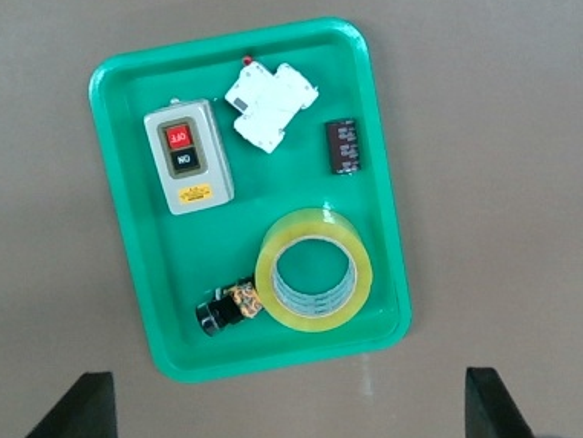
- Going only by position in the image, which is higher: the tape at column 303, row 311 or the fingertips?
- the tape at column 303, row 311
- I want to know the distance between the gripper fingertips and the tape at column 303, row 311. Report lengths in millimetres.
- about 421 millimetres
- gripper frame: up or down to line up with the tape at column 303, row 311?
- down
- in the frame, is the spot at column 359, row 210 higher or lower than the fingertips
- higher
